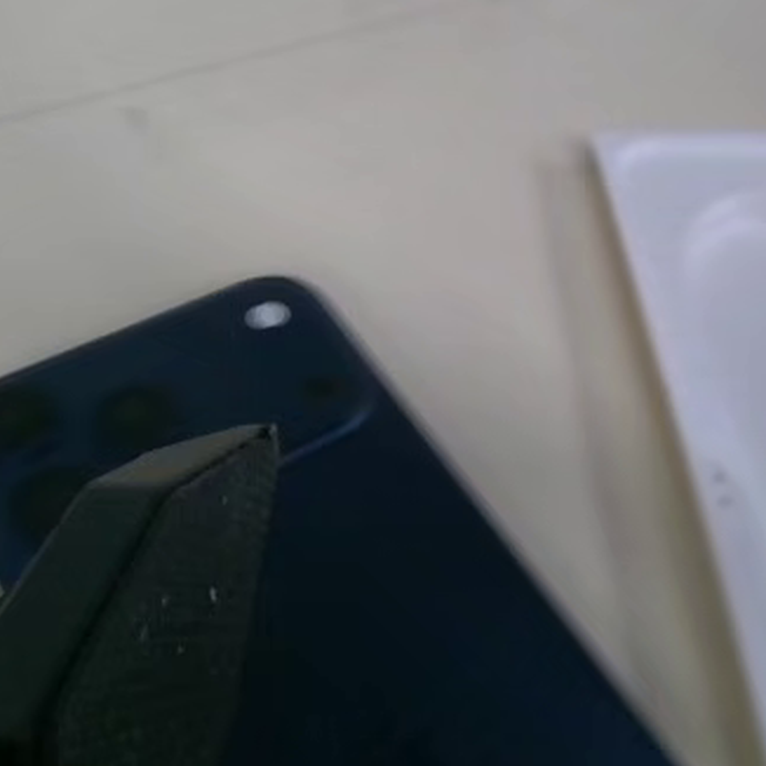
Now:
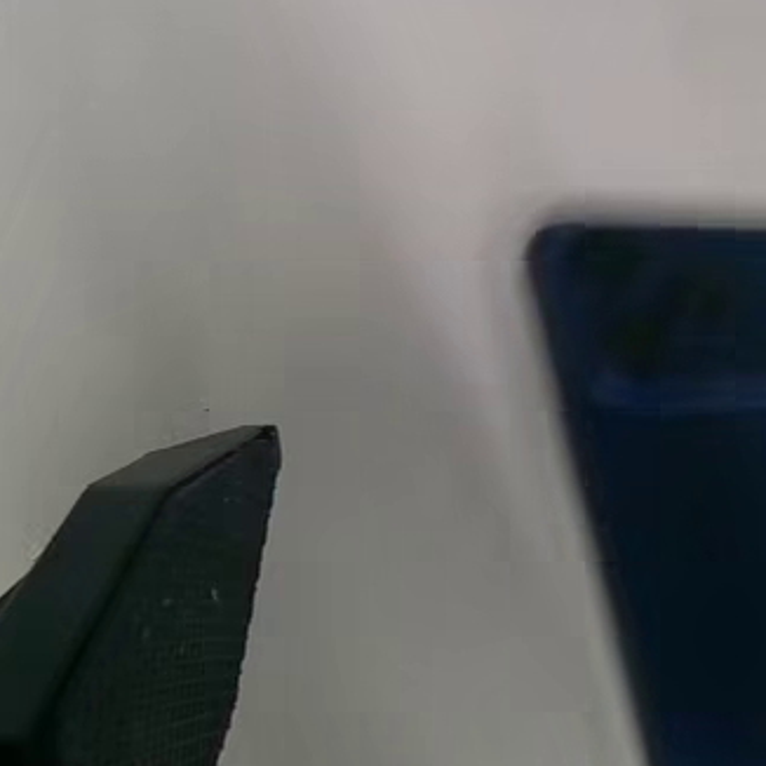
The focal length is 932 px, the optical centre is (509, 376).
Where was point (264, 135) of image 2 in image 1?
out of view
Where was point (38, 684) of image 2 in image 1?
on the gripper
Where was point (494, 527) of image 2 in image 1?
hidden
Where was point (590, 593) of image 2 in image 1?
hidden
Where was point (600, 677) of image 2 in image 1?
out of view
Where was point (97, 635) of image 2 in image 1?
on the gripper
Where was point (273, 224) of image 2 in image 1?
out of view
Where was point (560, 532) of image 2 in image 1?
hidden
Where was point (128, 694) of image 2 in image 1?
on the gripper
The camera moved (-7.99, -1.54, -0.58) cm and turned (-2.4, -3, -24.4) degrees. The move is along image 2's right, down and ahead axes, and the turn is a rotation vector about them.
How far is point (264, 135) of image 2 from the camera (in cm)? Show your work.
Same point in image 1: out of view, so can't triangulate
Estimated depth ≈ 18.1 cm
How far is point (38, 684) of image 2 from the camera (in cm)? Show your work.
Same point in image 1: it moves with the camera, so can't triangulate
Estimated depth ≈ 5.8 cm
